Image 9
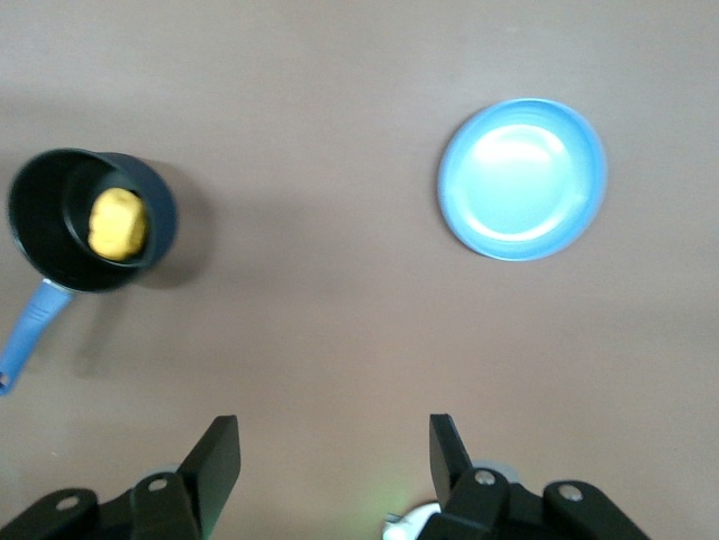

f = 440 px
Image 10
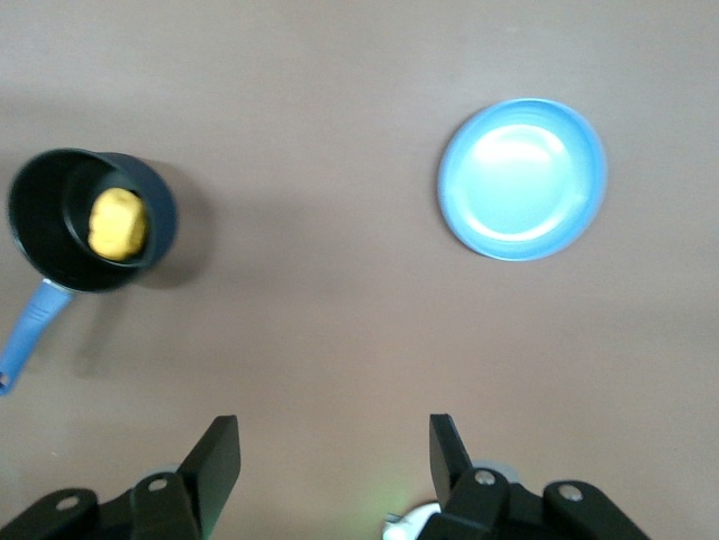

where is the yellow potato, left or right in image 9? left
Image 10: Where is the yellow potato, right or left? left
